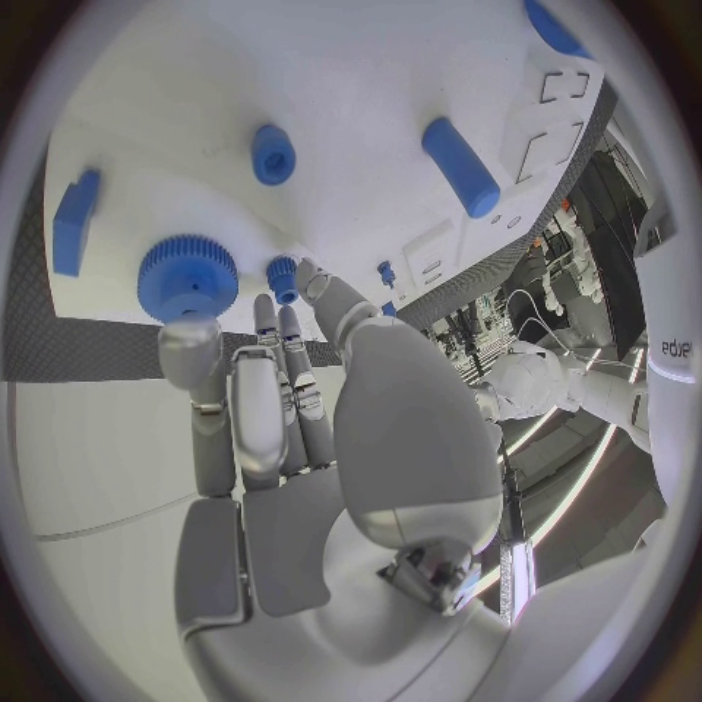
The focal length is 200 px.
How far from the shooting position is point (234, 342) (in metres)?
0.21

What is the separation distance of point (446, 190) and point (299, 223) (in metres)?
0.11

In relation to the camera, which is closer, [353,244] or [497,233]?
[353,244]

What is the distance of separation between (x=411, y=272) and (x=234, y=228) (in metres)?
0.19

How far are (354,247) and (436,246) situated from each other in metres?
0.09

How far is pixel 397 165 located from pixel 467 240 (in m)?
0.16

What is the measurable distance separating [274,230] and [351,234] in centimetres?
5.0

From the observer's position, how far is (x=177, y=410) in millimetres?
636

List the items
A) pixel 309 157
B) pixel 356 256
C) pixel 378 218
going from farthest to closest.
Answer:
pixel 356 256
pixel 378 218
pixel 309 157

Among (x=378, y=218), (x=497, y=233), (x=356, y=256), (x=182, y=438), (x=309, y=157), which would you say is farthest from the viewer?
(x=182, y=438)

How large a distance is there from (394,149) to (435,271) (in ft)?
0.61

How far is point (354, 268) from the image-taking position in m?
0.17

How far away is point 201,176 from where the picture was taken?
0.05 m

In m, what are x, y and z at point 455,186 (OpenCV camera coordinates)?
(0.047, -0.057, 0.066)

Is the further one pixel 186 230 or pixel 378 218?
pixel 378 218

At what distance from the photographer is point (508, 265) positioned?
40.3 cm

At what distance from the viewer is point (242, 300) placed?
146mm

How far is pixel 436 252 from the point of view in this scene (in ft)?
0.62

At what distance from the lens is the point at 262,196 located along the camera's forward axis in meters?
0.07

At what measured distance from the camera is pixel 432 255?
190mm

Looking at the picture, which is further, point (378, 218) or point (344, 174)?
point (378, 218)

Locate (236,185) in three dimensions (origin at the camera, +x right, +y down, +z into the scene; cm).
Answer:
(-4.3, -5.2, 6.0)

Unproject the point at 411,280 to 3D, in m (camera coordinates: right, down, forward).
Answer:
(0.089, -0.077, 0.249)
